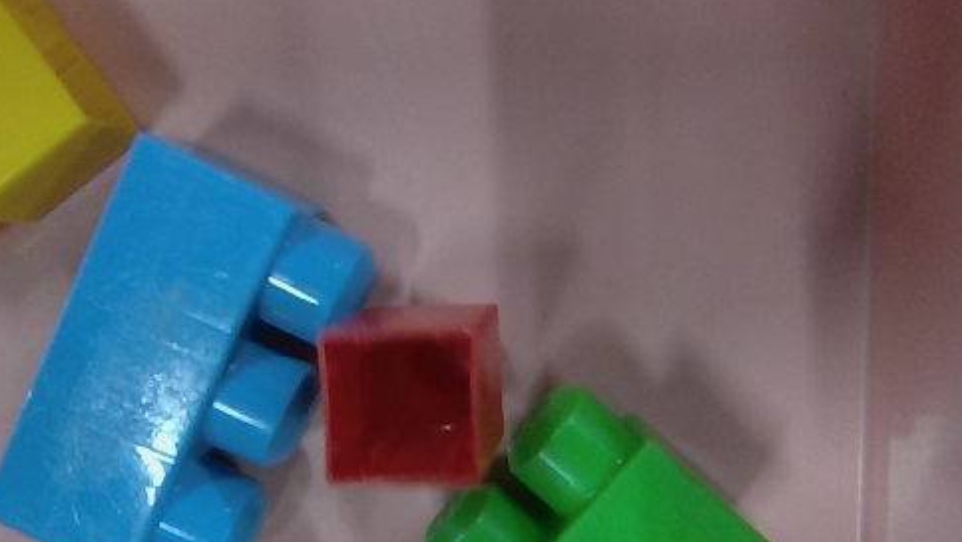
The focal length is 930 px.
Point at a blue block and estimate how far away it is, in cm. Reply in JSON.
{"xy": [156, 383], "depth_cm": 20.4}
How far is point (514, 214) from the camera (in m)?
0.233
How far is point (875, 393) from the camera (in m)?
0.234
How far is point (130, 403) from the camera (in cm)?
20.5
